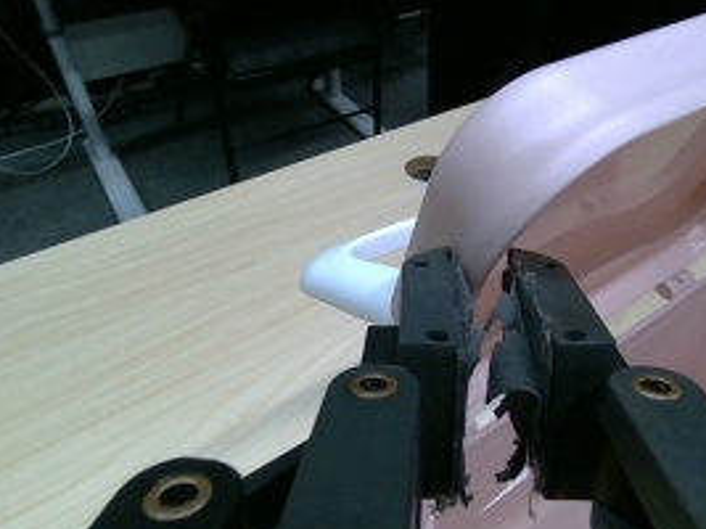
Q1. Straight-line distance, the spot at 64,331 to the spot at 284,220 in cm? Digits only.
A1. 19.2

Q2. Assess if the spot at 493,379 is at a larger distance from the camera than the spot at 284,220. (yes/no)
A2. No.

Q3. From this vantage point, how far off is the spot at 112,321 in cm? Digits only.
A3. 45.3

Q4. Check: the spot at 51,403 nearer than 90 cm to camera? (yes/no)
A4. Yes.

Q5. Distance of the spot at 51,403 relative to the spot at 493,379 in cm? Digits only.
A5. 39.2

